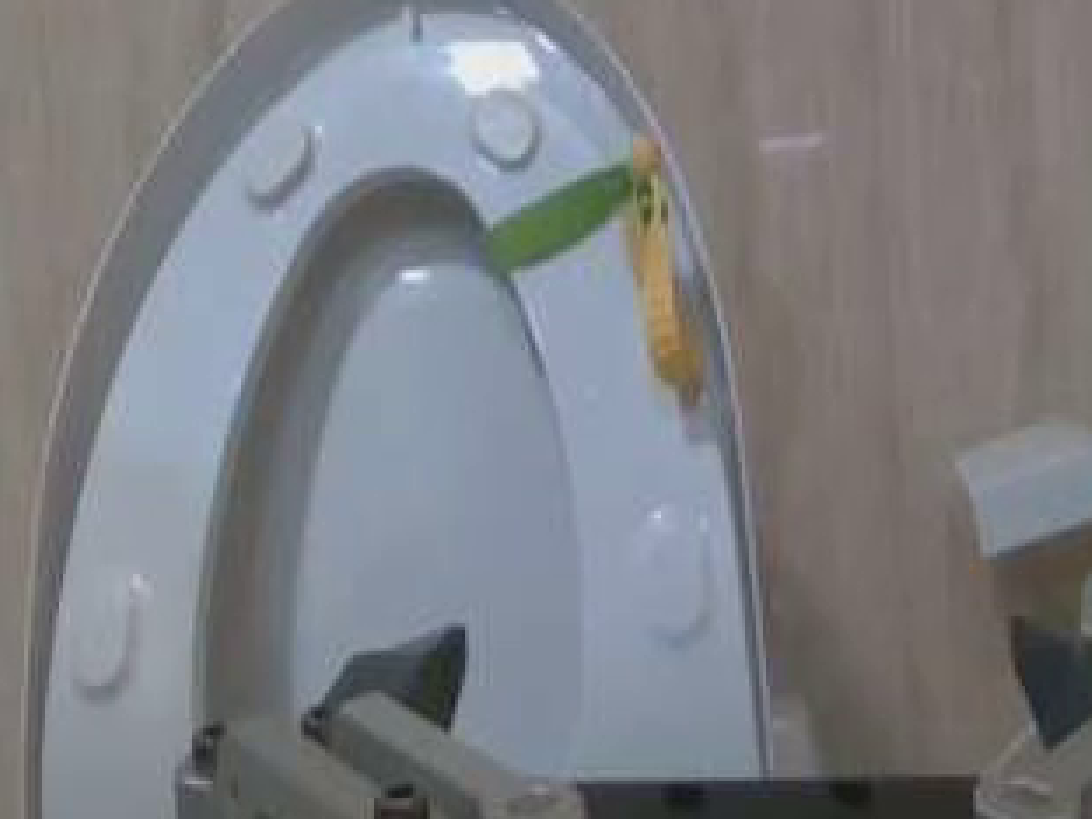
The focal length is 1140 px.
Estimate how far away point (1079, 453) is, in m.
0.76
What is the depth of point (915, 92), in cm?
89.5
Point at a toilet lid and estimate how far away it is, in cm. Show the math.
Location: (344, 435)
Edges: (35, 543), (741, 464)
Apparent size = sqrt((741 - 35)^2 + (543 - 464)^2) = 710 px
Real size ≈ 38.4 cm
Depth = focal length * real size / apparent size = 1140 * 38.4 / 710 = 61.7 cm
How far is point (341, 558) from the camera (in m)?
0.64
